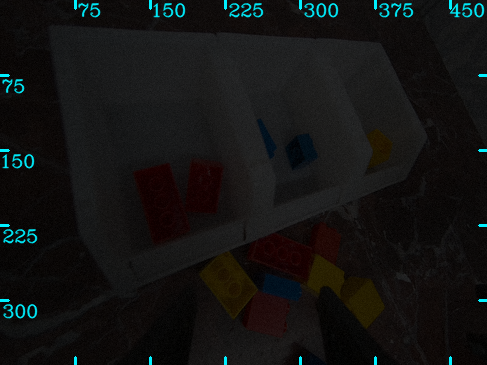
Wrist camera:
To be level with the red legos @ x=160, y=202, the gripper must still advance 9.8cm.
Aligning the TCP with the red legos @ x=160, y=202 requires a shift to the left.
